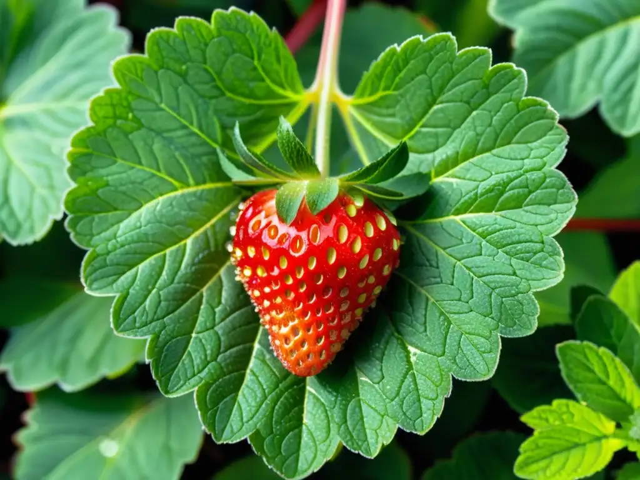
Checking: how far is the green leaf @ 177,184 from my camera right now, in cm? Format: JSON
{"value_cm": 19.4}
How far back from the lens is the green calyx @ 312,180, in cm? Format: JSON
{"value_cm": 18.1}
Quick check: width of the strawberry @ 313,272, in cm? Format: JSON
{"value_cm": 3.4}
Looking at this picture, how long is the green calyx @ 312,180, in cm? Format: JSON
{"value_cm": 3.9}
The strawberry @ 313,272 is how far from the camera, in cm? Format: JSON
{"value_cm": 17.5}
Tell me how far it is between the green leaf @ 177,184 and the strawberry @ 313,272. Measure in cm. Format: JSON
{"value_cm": 3.7}
